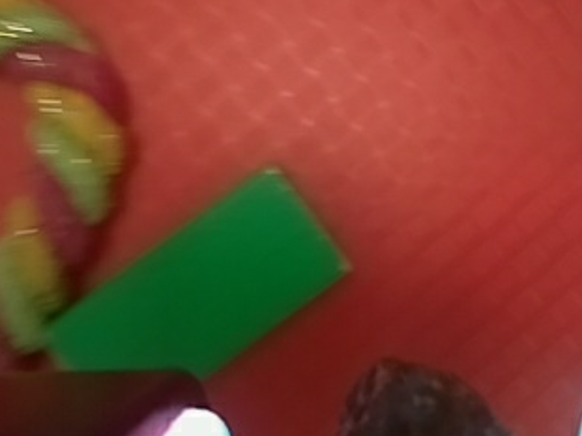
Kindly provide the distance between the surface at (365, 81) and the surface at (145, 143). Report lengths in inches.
My estimate is 2.4 inches.
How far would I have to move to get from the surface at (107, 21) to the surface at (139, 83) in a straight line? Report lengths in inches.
Somewhere around 0.7 inches.
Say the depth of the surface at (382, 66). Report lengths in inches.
That's 6.5 inches.
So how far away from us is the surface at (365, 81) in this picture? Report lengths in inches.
Estimated at 6.5 inches.
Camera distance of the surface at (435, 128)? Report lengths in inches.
Somewhere near 6.6 inches.
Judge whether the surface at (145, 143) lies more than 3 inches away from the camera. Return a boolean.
True
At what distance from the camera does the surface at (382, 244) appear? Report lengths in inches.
Estimated at 6.7 inches.
